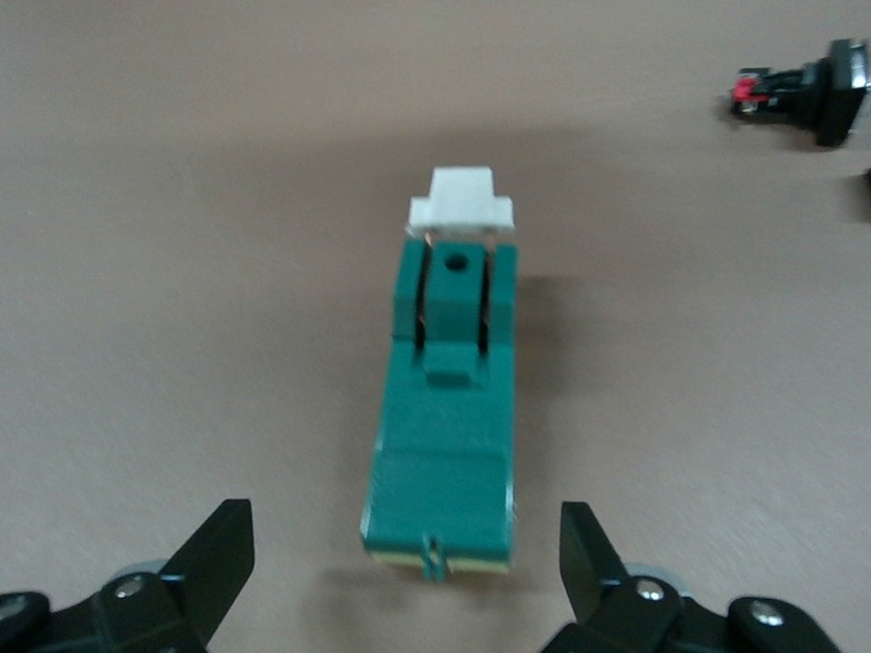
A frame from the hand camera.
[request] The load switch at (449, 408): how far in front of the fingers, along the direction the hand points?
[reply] 1.0 centimeters
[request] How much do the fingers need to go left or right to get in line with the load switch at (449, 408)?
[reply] right by 1.4 centimeters
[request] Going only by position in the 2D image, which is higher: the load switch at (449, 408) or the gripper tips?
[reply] the load switch at (449, 408)
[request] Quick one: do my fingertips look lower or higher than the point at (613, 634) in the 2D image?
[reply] higher
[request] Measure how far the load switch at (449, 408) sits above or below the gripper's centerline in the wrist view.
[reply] up by 3.7 centimeters
